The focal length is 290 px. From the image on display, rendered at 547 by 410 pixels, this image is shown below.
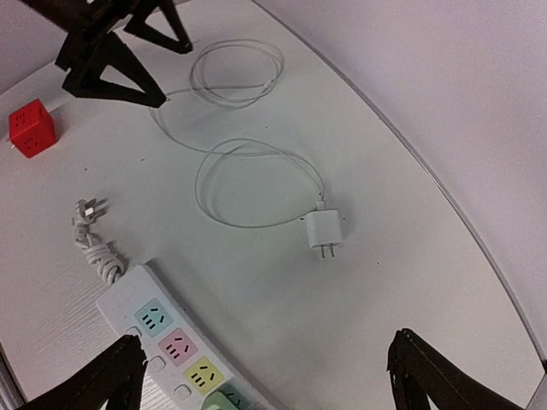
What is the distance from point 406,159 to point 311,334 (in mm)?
319

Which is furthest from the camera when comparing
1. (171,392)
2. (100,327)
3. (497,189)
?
(497,189)

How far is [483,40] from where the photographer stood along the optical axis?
0.268 m

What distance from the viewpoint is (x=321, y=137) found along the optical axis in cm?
44.1

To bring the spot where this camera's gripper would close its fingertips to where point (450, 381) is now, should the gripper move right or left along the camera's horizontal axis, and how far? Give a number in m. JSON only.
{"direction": "right", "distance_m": 0.049}

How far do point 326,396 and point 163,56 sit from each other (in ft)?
1.950

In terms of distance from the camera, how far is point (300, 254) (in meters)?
0.372

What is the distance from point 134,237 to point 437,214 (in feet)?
1.482

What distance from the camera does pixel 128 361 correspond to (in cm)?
8.1

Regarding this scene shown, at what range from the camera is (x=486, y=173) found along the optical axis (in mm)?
373

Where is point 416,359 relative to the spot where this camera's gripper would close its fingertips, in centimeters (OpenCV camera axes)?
(4.7, -0.5, -1.9)

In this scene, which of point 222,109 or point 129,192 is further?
point 222,109

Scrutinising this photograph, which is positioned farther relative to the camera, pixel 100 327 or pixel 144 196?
pixel 144 196

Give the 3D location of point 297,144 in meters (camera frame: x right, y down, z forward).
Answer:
(0.045, -0.091, 0.431)

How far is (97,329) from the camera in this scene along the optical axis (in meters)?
0.301

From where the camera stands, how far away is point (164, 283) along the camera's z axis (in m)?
0.335

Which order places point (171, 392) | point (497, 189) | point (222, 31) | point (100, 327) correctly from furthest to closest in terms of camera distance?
point (222, 31)
point (497, 189)
point (100, 327)
point (171, 392)

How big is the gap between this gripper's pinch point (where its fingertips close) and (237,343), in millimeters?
257

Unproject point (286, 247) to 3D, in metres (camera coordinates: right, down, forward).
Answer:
(0.025, 0.053, 0.373)

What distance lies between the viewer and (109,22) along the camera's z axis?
0.186m

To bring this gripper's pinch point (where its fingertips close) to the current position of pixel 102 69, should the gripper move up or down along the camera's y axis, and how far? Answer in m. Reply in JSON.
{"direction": "up", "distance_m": 0.161}

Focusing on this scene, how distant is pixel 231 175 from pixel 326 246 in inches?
6.27

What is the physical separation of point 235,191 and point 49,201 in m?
0.278

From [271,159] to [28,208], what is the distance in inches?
14.77

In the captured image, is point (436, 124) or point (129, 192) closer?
point (129, 192)

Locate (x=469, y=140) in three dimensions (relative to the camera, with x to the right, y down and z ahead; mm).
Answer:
(312, -101, 373)

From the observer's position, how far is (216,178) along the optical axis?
0.394 metres
